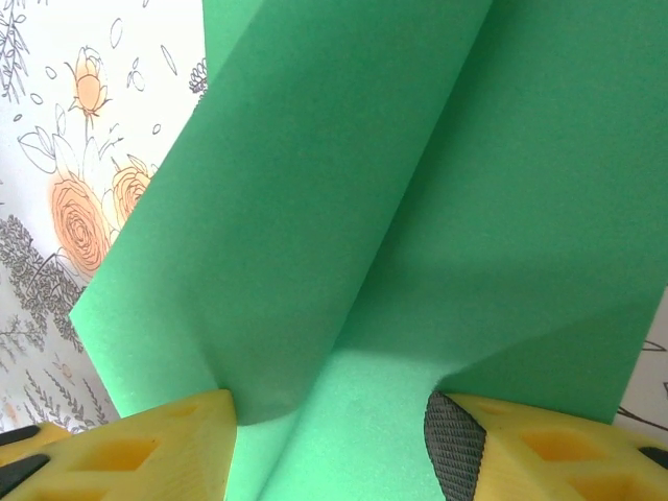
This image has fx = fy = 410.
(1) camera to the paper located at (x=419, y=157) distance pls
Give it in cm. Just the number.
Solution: 7.0
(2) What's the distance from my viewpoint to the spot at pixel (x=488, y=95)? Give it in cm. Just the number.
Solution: 6.5
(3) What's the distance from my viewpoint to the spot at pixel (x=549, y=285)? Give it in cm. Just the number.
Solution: 6.9
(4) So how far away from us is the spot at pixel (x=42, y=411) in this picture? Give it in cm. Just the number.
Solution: 24.0
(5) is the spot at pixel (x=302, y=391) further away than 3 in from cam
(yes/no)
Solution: Yes
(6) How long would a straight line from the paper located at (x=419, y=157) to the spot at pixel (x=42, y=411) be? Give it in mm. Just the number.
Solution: 279
